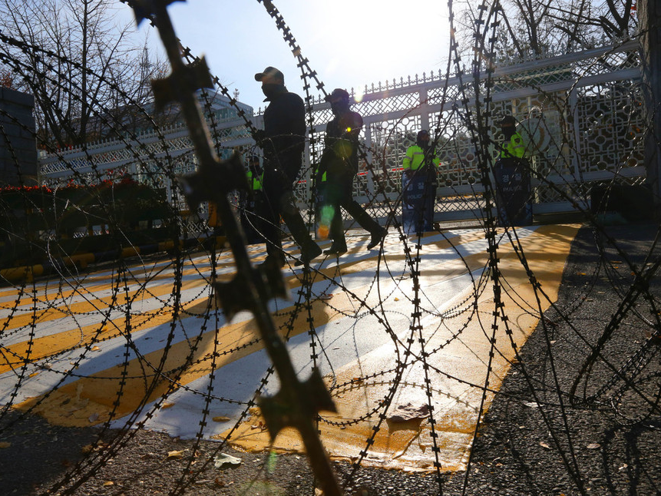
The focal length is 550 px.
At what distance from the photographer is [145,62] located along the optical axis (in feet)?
72.0

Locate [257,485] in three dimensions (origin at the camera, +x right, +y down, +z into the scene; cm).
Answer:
(-23, 76, 176)

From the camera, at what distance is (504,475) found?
1690 millimetres

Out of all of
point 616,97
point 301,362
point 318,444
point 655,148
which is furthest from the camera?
point 616,97

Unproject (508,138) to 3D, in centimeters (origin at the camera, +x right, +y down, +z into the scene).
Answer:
(310, -190, 963)

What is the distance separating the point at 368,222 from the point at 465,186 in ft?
25.7

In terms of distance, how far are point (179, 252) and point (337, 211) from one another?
453 cm

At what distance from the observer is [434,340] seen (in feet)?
10.6

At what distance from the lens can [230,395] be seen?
2.55 m

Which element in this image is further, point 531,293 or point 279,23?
point 531,293

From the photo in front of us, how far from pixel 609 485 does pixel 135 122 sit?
19.7 meters

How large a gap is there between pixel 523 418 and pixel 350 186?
14.3ft

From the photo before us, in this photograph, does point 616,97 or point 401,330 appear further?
point 616,97

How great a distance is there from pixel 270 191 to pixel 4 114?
4574mm

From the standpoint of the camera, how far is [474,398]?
91.3 inches

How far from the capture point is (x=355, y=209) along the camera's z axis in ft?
20.8

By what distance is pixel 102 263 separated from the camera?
960 cm

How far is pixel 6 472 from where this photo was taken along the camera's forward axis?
1956 mm

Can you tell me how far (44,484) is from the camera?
1.84m

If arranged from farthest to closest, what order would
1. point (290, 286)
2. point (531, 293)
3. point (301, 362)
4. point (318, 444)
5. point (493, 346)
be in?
point (290, 286) > point (531, 293) > point (301, 362) > point (493, 346) > point (318, 444)

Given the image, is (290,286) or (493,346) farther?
(290,286)

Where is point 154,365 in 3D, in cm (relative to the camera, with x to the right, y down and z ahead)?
(-100, 67, 312)

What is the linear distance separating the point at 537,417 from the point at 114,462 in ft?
5.13
